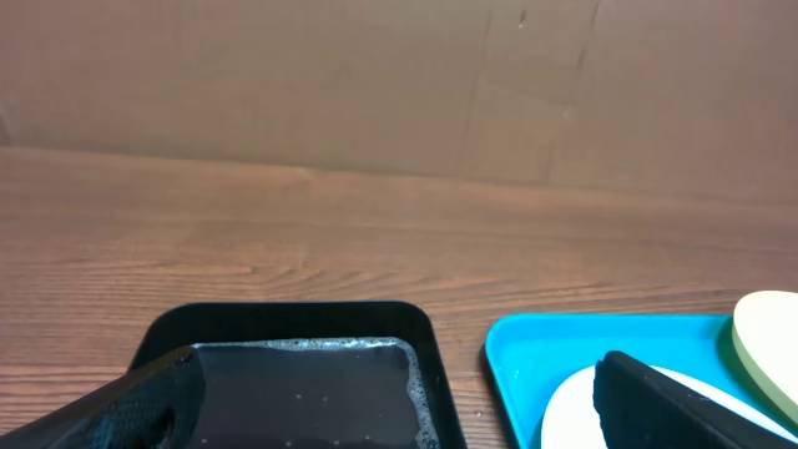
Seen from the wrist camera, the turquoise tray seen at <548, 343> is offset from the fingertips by 12.4 centimetres right.
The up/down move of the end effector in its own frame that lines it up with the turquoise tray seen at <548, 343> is 16.8 centimetres down.
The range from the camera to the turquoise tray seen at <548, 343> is 34.1 centimetres.
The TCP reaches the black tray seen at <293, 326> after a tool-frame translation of 8.0 centimetres left, 12.9 centimetres down and 16.9 centimetres forward.
